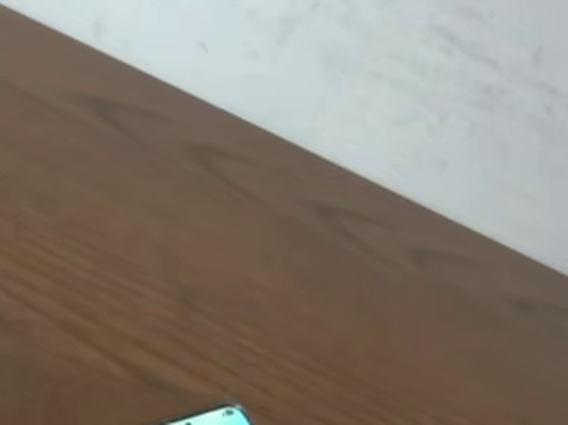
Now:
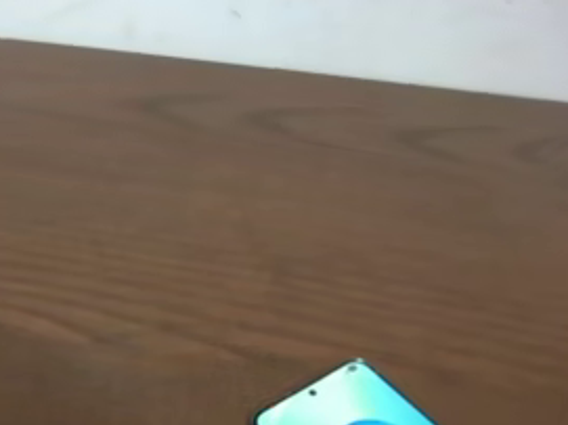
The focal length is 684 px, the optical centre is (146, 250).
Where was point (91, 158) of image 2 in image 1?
[32, 138]
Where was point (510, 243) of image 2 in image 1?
[388, 336]
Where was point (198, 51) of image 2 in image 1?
[158, 69]
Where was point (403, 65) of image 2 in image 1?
[337, 146]
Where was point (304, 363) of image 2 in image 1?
[187, 395]
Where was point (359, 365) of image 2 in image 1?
[236, 411]
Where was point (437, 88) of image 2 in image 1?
[359, 176]
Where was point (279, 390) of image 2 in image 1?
[159, 415]
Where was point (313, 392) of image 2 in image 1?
out of view
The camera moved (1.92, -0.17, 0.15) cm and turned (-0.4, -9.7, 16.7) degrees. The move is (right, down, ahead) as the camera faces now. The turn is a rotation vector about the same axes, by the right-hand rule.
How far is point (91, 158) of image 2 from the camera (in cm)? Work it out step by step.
Match in image 1: (32, 138)
Lens distortion: small
Corrected for the turn = (32, 138) rotated by (0.4, 9.7, -16.7) degrees = (120, 155)
Parallax in x = 120 - 91 = 29 px
Pixels from centre = 120 - 146 = -26 px
Depth = (focal length * move right - pixels from centre * move ahead) / parallax = (684 * 1.92 - (-26) * 0.15) / 29 = (1313.28 - (-3.9)) / 29 = 1317.18 / 29 = 45.4 cm
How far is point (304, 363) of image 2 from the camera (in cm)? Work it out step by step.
Match in image 1: (187, 395)
Lens distortion: small
Corrected for the turn = (187, 395) rotated by (0.4, 9.7, -16.7) degrees = (345, 359)
Parallax in x = 345 - 304 = 41 px
Pixels from centre = 345 - 146 = 199 px
Depth = (focal length * move right - pixels from centre * move ahead) / parallax = (684 * 1.92 - 199 * 0.15) / 41 = (1313.28 - 29.85) / 41 = 1283.43 / 41 = 31.3 cm
